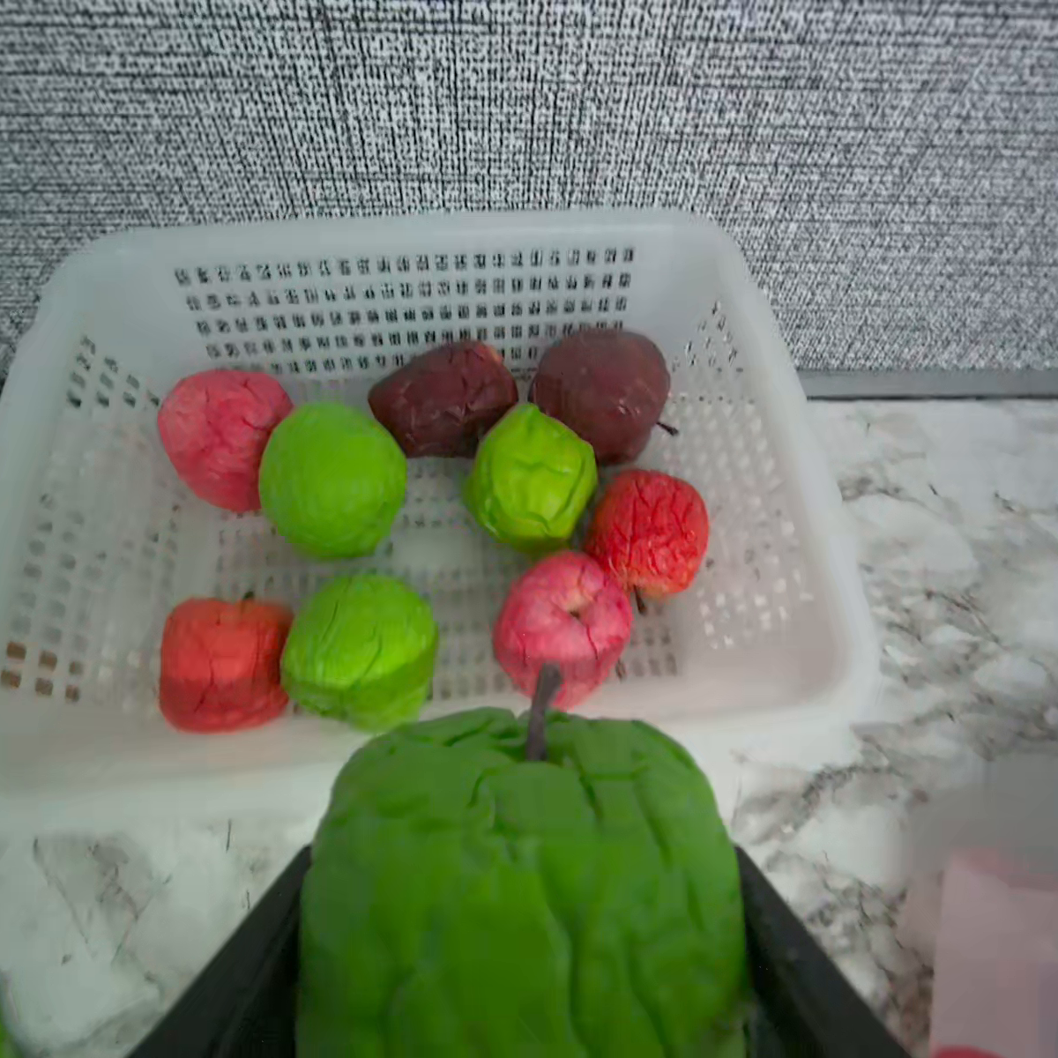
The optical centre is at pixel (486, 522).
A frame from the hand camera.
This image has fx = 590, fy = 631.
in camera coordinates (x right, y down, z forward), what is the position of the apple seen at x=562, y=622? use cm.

2.4, 3.5, 25.8

